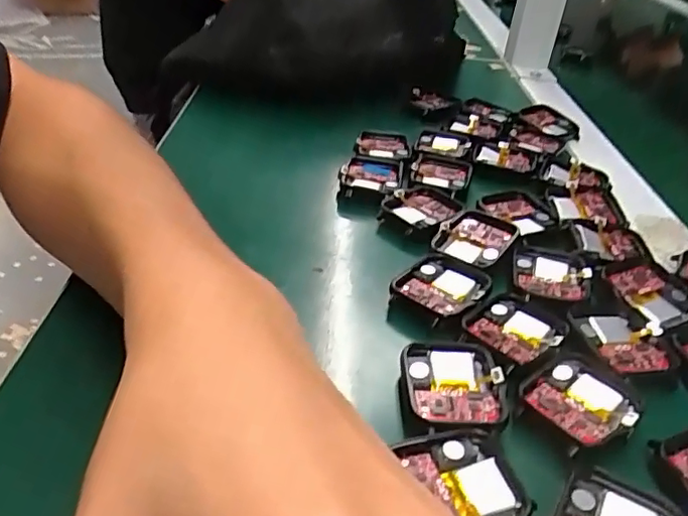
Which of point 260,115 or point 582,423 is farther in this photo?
point 260,115

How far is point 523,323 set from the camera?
262 millimetres

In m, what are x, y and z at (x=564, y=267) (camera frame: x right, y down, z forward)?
(0.111, 0.005, 0.302)

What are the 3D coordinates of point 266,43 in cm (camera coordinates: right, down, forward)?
(-6.6, -18.3, 51.0)

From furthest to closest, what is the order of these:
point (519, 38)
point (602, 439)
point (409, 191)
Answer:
point (519, 38) > point (409, 191) > point (602, 439)

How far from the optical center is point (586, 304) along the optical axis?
0.896 ft

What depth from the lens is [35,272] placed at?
1501 millimetres

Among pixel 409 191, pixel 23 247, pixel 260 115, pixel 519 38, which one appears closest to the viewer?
pixel 409 191

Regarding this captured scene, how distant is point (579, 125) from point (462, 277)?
0.769 feet

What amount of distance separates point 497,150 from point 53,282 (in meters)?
1.366

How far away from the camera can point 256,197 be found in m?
0.502

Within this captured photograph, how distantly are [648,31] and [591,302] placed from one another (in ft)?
6.262

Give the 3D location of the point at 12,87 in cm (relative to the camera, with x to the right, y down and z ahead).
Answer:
(-17.8, -9.2, 32.0)

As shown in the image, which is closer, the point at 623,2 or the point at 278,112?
the point at 278,112

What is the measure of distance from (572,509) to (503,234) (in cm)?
15.7

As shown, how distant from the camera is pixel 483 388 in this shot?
229 millimetres

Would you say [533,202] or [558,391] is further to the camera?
[533,202]

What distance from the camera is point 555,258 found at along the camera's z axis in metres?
0.308

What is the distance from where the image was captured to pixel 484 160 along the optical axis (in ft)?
1.316

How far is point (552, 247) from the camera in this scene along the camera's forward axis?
31.5 cm

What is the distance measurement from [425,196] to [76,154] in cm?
18.8

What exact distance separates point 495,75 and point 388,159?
0.882 feet

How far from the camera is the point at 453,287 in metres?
0.281
